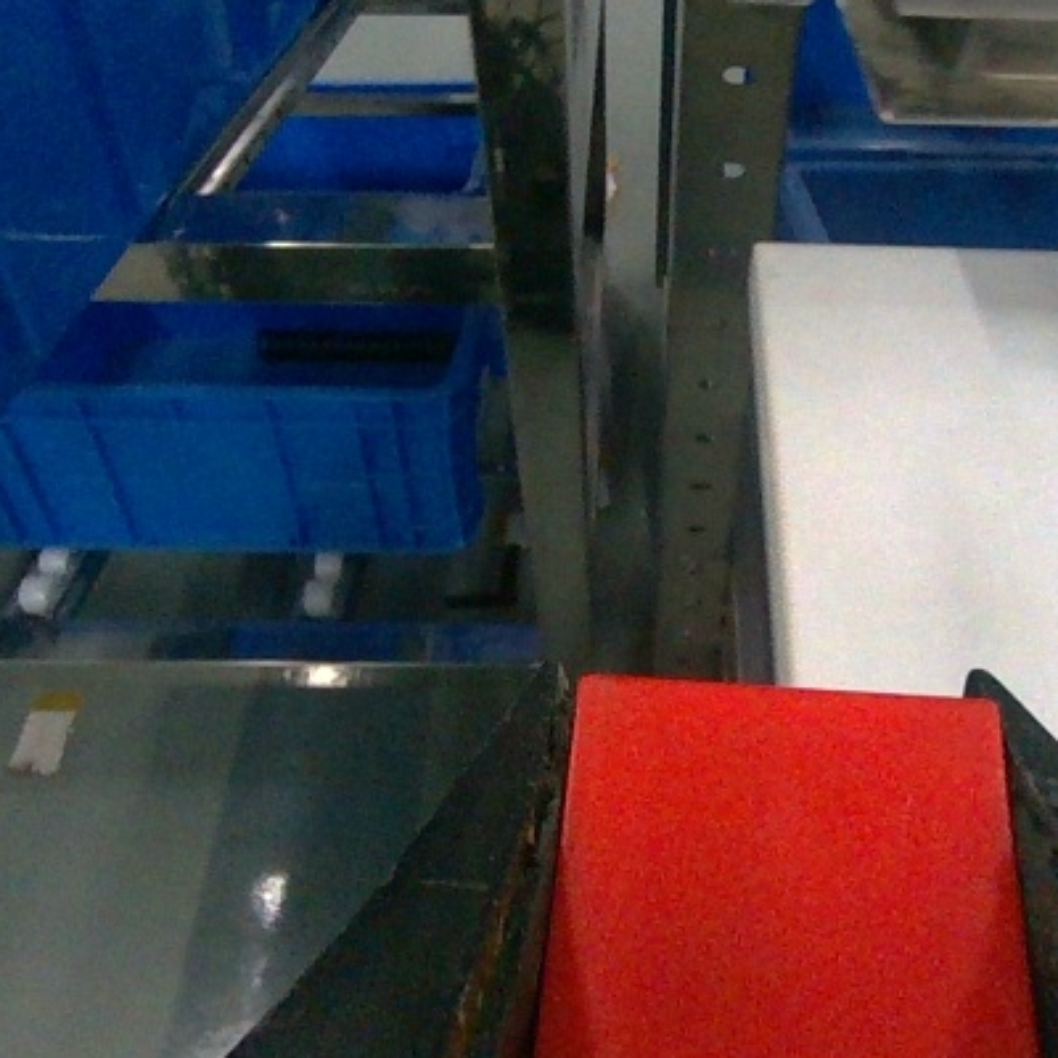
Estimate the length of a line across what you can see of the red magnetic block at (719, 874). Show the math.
Actual span: about 3.4 cm
Edges: (559, 874), (1014, 874)
Span in pixels = 1014 - 559 = 455 px
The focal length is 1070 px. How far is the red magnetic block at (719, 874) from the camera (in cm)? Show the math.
Depth = focal length * actual span / span in pixels = 1070 * 3.4 / 455 = 8.0 cm
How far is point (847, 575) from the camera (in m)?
0.330
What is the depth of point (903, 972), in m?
0.074
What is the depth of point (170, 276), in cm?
50.6
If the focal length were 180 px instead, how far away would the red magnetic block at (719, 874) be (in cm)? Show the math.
Depth = focal length * actual span / span in pixels = 180 * 3.4 / 455 = 1.3 cm
